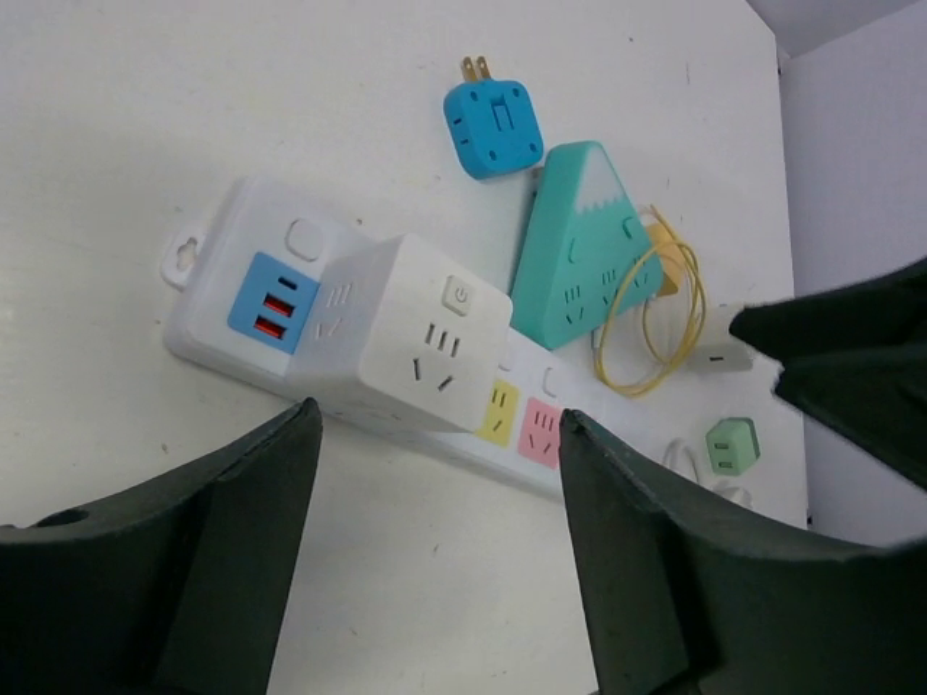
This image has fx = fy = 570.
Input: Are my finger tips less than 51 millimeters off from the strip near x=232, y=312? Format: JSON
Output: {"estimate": false}
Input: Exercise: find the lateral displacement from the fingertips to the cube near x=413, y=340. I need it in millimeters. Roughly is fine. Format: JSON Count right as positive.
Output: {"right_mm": -12}
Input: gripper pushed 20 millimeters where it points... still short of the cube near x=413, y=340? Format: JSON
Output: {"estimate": true}
